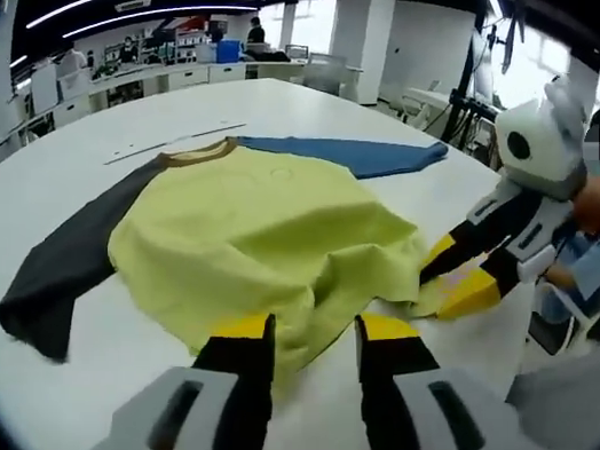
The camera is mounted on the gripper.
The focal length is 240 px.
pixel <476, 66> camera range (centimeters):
48
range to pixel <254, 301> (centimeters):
15
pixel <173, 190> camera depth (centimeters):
27
